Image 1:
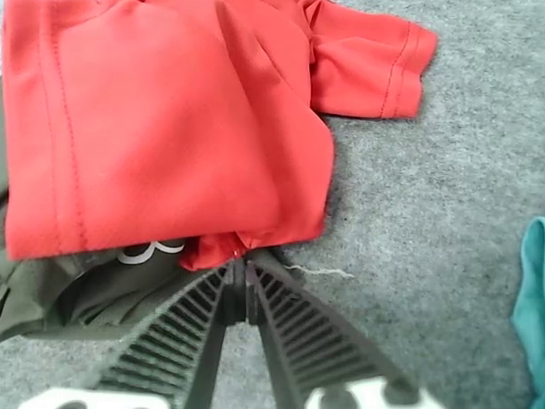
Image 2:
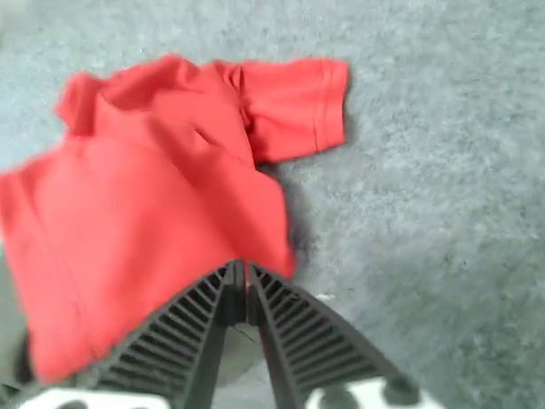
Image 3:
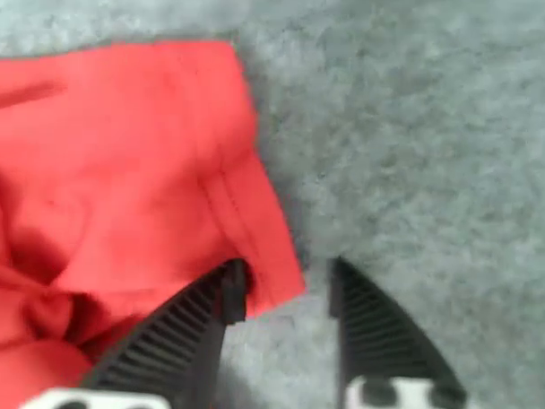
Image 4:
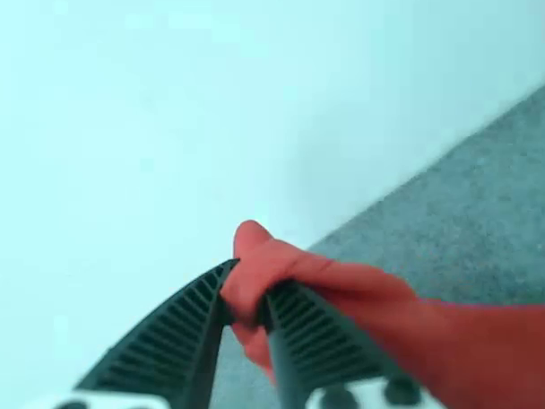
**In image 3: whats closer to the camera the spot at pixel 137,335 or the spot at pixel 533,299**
spot at pixel 137,335

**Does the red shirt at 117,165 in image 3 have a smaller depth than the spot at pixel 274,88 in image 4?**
yes

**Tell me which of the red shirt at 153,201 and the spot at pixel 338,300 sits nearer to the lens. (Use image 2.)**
red shirt at 153,201

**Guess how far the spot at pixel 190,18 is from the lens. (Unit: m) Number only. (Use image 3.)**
0.108

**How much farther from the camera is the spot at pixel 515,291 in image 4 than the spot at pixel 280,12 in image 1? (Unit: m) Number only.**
0.187

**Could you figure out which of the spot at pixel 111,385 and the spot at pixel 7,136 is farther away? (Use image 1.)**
spot at pixel 7,136

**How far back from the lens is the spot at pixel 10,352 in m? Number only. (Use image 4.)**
0.484

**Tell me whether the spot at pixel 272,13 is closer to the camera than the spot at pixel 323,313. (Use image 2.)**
no

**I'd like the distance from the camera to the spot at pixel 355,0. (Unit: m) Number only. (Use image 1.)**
0.277

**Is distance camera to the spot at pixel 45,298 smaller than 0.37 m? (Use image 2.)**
yes

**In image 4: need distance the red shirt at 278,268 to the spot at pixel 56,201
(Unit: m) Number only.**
0.366

